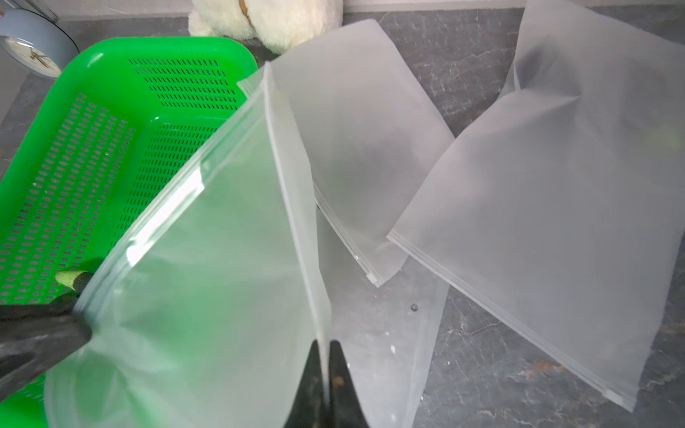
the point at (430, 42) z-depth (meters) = 0.341
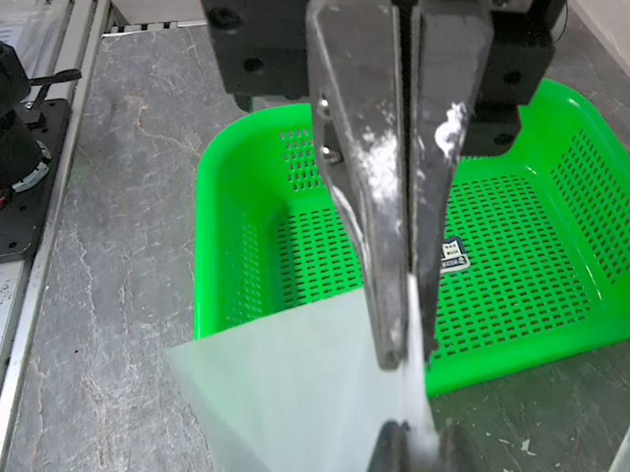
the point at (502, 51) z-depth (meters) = 0.133
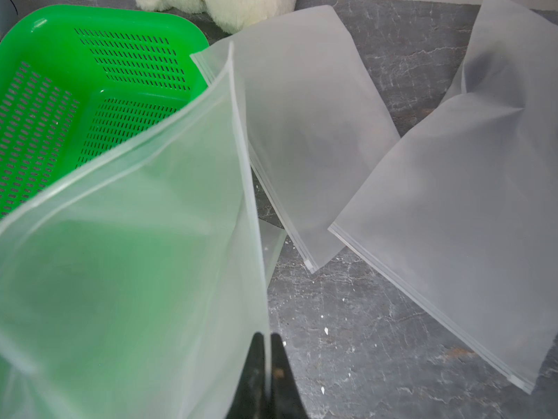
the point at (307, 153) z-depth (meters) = 0.263
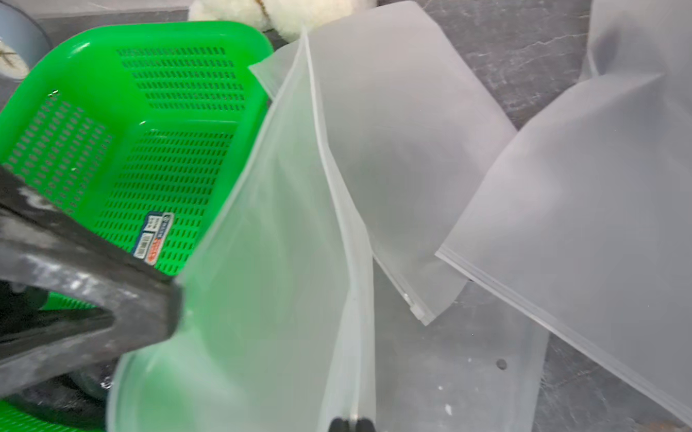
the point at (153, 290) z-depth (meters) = 0.098
